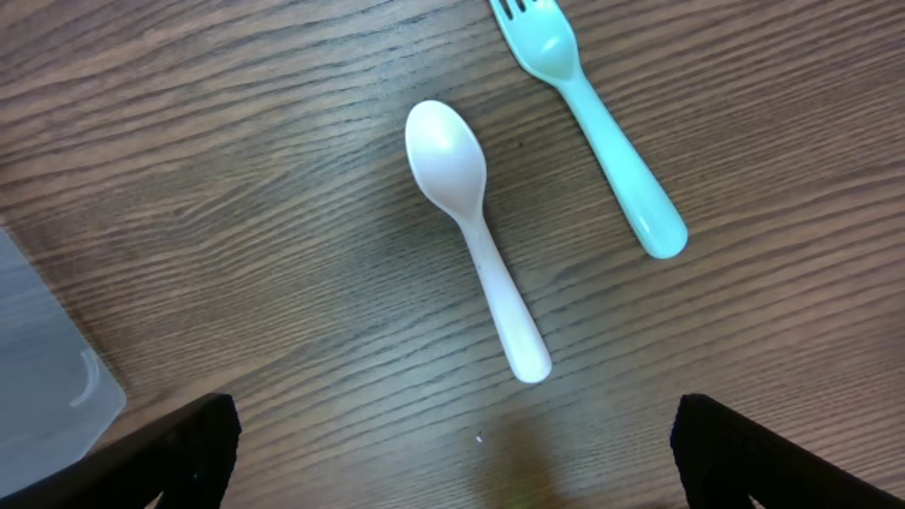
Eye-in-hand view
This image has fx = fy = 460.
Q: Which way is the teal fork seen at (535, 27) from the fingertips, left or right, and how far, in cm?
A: Right 3.5cm.
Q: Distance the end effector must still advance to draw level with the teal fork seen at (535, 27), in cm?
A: 14.0cm.
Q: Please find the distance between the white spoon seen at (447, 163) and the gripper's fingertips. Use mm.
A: 131mm.
